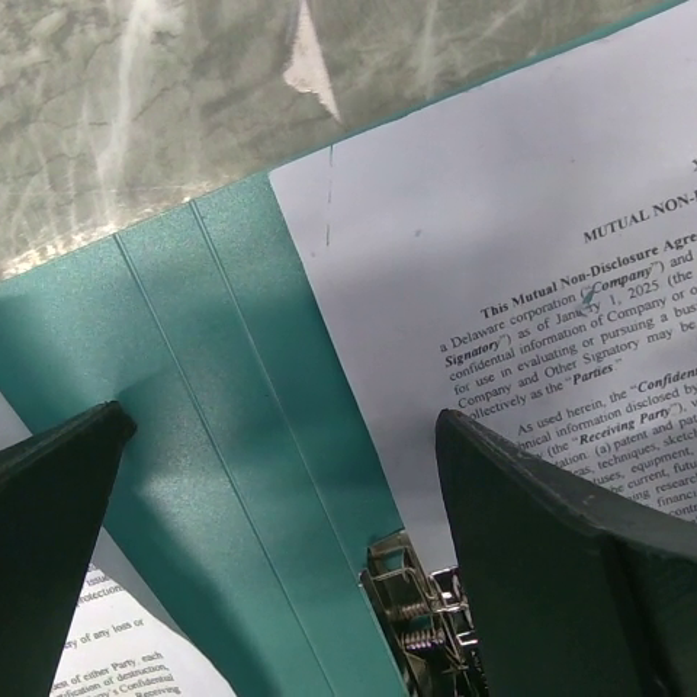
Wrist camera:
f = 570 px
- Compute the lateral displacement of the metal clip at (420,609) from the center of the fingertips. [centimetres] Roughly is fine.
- right: 4cm
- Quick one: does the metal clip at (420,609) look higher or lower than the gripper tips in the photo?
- lower
